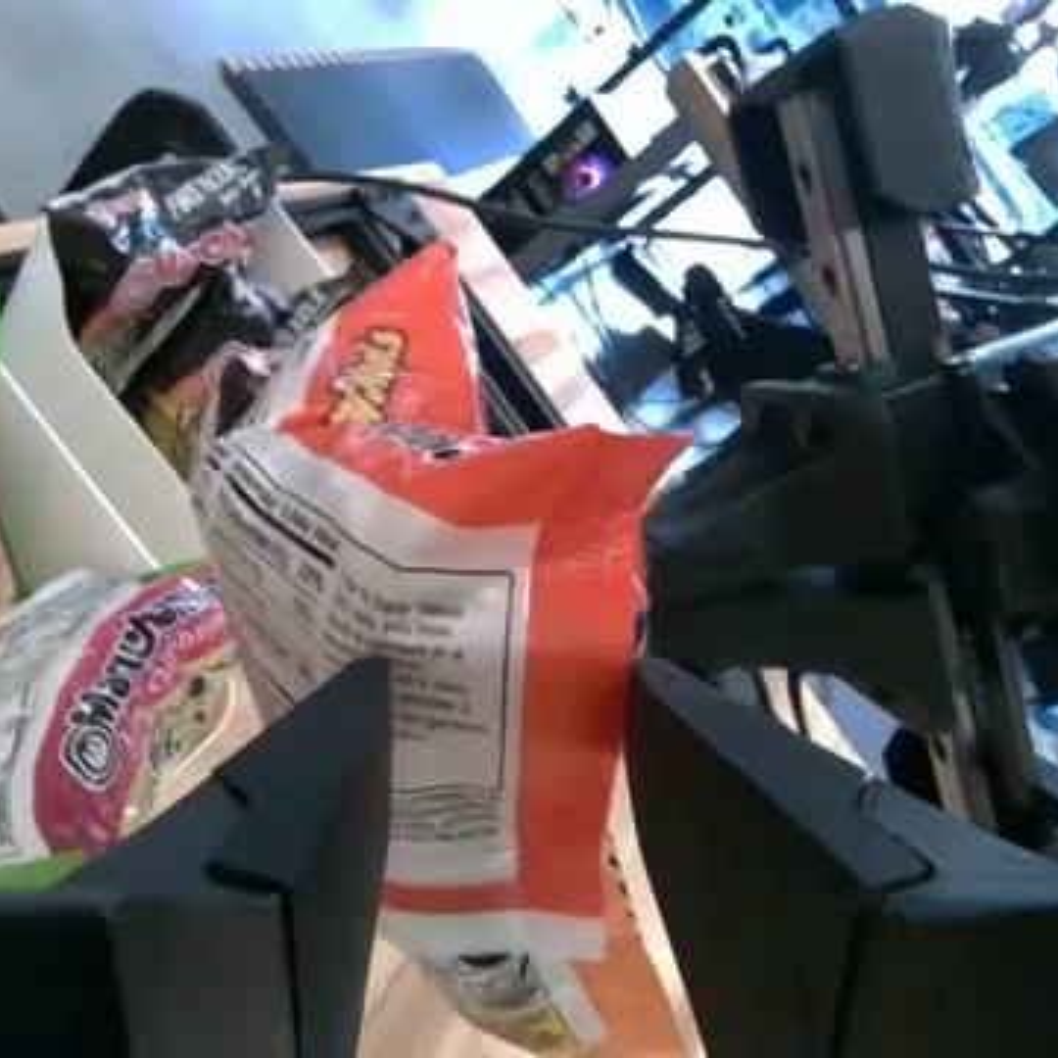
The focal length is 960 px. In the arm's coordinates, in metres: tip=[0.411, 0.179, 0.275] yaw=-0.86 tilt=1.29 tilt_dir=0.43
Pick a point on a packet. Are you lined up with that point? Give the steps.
Packet: pixel (442, 615)
Where the gripper would land, going straight down: (509, 704)
Offset right in the picture ≈ -0.012 m
Offset up in the picture ≈ 0.005 m
Picture right, in the arm's axes = (cos(yaw), sin(yaw)) = (cos(-0.86), sin(-0.86)) = (0.652, -0.758)
Picture up, in the arm's axes = (-sin(yaw), cos(yaw)) = (0.758, 0.652)
Move = offset right * picture right + offset up * picture up = -0.012 * (0.652, -0.758) + 0.005 * (0.758, 0.652) = (-0.004, 0.012) m
New position = tip + move = (0.411, 0.179) + (-0.004, 0.012) = (0.407, 0.191) m
Distance to move = sqrt((-0.004)^2 + 0.012^2) = 0.013 m
Lined up (within 0.02 m)? 0.013 < 0.02, so yes
